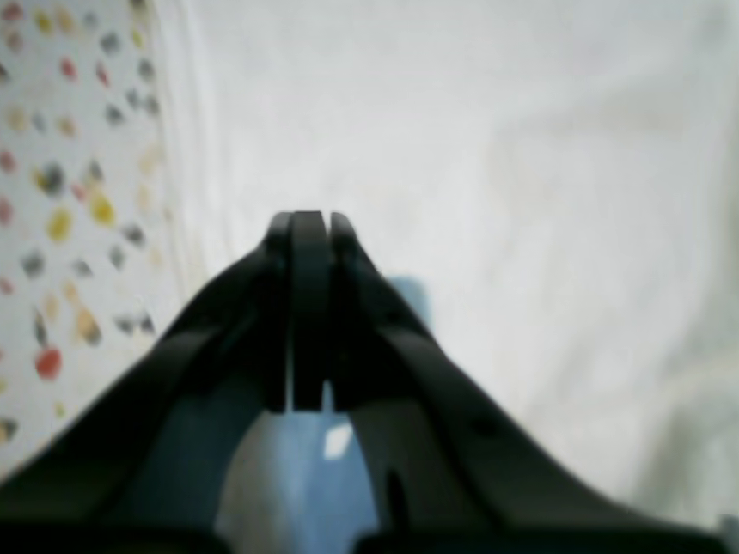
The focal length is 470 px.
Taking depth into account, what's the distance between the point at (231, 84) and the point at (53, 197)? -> About 9.8cm.
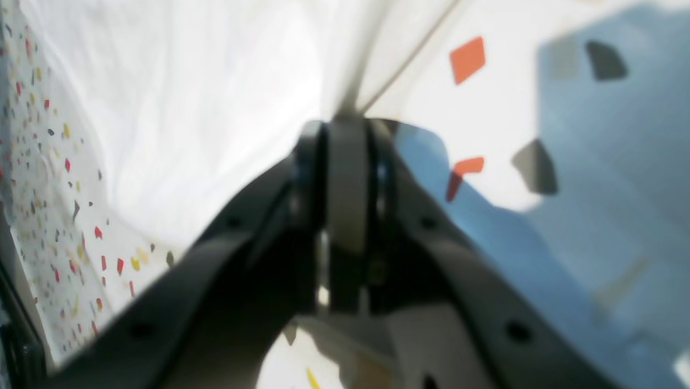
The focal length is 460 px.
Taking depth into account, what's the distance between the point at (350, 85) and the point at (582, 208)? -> About 6.5cm.
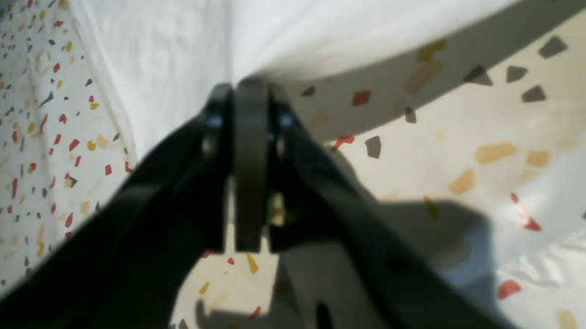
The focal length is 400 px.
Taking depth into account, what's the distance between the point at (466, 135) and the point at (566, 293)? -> About 6.3cm.
